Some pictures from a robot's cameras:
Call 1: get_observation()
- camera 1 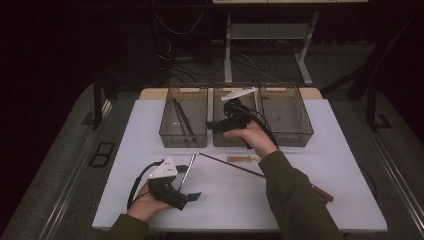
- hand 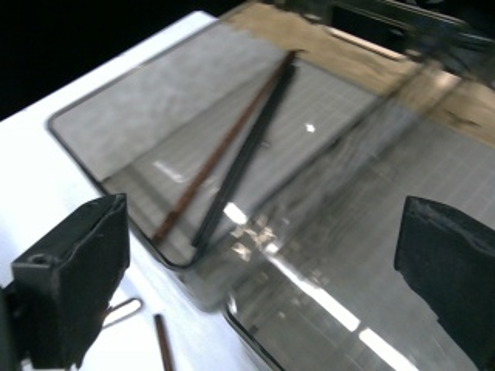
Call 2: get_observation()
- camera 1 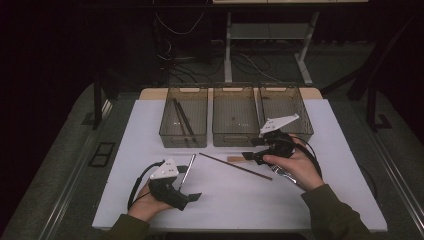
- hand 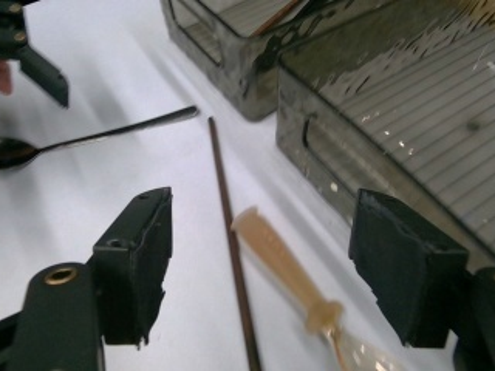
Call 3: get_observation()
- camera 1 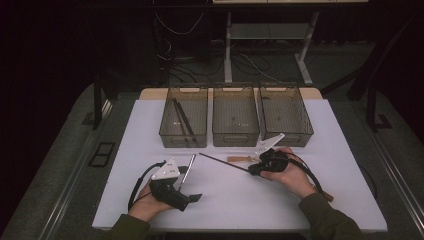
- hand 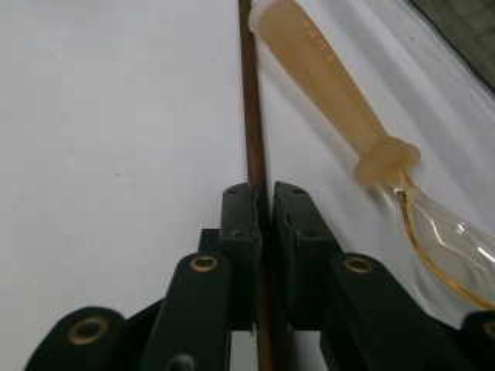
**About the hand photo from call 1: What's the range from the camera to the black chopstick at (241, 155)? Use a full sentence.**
By my estimate, the black chopstick at (241, 155) is 279 mm from the camera.

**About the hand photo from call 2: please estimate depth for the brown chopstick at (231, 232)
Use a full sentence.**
The brown chopstick at (231, 232) sits 218 mm from the camera.

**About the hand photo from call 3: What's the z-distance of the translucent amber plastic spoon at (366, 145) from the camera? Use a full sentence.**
Along the camera's viewing axis, the translucent amber plastic spoon at (366, 145) is 111 mm out.

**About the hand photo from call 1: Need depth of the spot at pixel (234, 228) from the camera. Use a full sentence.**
By my estimate, the spot at pixel (234, 228) is 156 mm from the camera.

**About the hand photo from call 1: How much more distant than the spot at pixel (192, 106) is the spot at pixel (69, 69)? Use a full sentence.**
Subtracting the depth of the spot at pixel (192, 106) from that of the spot at pixel (69, 69) gives 177 mm.

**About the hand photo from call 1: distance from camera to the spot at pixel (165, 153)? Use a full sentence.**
The camera is separated from the spot at pixel (165, 153) by 293 mm.

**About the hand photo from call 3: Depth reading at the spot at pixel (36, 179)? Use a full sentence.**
The distance between the camera and the spot at pixel (36, 179) comes out to 121 mm.

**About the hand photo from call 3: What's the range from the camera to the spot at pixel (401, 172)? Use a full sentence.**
Measured from the camera, the spot at pixel (401, 172) is 106 mm away.

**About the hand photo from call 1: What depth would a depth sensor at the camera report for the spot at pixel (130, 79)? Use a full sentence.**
The depth at the spot at pixel (130, 79) is 248 mm.

